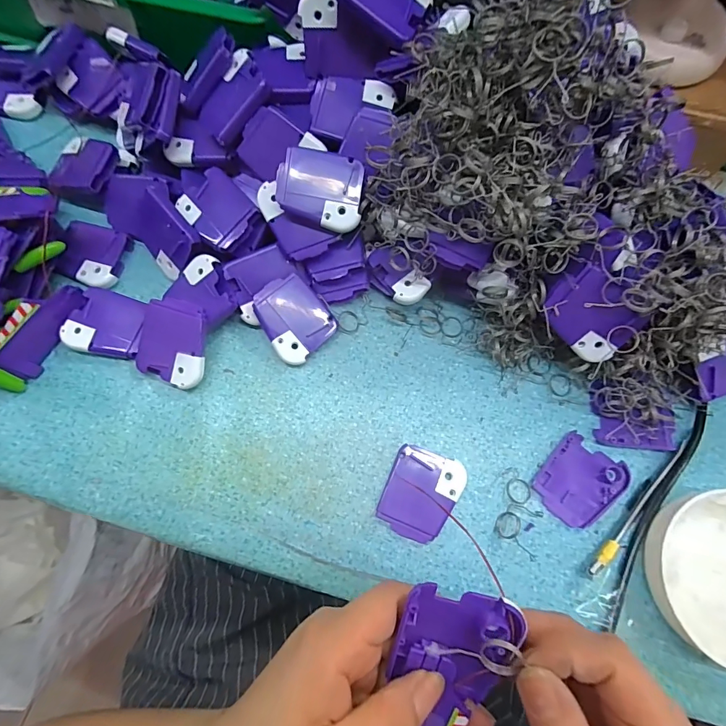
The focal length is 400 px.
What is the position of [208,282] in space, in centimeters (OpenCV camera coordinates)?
(-11.8, -6.1, 30.7)

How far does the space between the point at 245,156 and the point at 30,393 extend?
0.248 metres

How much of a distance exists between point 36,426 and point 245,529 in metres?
0.179

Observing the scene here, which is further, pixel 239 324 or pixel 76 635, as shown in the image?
pixel 76 635

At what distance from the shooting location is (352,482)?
0.297 m

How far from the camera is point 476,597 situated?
183 millimetres

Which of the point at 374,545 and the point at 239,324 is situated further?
the point at 239,324

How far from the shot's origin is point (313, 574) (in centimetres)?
27.9

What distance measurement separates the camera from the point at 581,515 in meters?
0.286

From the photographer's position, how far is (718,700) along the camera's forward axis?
0.260 metres

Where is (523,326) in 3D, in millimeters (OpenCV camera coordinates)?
(120, -27, 299)

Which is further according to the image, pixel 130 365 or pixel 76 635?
pixel 76 635

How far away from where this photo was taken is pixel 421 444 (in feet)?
1.002

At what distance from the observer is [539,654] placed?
173mm

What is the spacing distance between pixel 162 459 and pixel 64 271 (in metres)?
0.173

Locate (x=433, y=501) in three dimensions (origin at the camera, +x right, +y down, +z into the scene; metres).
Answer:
(0.050, 0.099, 0.286)

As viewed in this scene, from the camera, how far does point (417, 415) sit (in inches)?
12.25

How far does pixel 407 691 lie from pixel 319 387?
195 mm

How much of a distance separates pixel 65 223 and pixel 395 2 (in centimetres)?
31.2

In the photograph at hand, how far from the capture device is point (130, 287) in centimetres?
33.8

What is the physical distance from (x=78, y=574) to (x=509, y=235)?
27.48 inches
